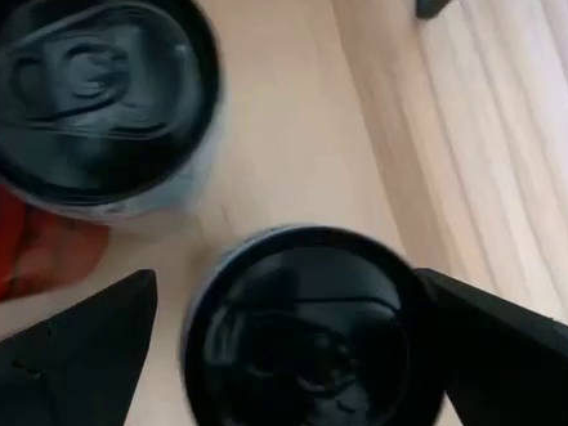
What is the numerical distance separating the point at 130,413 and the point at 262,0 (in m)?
0.25

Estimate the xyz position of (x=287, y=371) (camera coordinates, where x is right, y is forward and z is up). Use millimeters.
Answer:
(1, 85, -32)

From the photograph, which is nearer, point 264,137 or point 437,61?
point 264,137

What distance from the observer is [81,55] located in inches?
3.12

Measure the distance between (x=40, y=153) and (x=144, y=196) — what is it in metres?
0.02

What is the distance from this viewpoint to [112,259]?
0.22m

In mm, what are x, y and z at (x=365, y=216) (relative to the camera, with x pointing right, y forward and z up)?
(48, 253, -2)

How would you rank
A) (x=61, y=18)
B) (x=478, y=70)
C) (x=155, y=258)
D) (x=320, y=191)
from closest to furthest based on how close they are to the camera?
(x=61, y=18), (x=155, y=258), (x=320, y=191), (x=478, y=70)

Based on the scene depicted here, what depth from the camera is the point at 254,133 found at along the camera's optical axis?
245 mm

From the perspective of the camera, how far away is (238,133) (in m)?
0.24

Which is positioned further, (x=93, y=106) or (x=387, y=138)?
(x=387, y=138)

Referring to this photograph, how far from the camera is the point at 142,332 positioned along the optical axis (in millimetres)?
93

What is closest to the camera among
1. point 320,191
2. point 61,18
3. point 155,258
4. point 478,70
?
point 61,18

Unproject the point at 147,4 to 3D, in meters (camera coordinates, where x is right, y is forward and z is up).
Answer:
(-0.028, 0.083, 0.043)

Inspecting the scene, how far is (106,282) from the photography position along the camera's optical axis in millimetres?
220

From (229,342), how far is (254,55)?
0.671 ft

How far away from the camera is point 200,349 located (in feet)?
0.27

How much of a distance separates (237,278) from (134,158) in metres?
0.03

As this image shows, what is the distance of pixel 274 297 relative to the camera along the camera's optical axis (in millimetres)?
86

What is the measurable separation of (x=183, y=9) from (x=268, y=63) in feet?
0.57

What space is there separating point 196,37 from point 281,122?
165 millimetres

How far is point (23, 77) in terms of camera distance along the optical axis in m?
0.08

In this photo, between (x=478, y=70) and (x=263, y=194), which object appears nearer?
(x=263, y=194)
